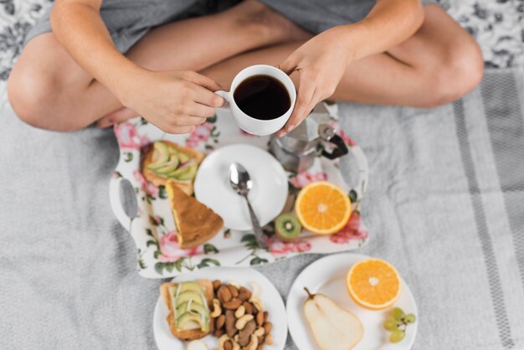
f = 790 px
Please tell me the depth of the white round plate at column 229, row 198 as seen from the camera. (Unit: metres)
1.175 m
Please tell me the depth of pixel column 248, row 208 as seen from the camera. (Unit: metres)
1.170 m
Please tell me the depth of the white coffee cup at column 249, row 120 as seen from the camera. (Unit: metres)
0.911 m
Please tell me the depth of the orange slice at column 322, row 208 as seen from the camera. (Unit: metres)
1.153 m
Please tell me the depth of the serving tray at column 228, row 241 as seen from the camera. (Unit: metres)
1.172 m
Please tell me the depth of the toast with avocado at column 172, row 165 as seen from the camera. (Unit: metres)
1.164 m
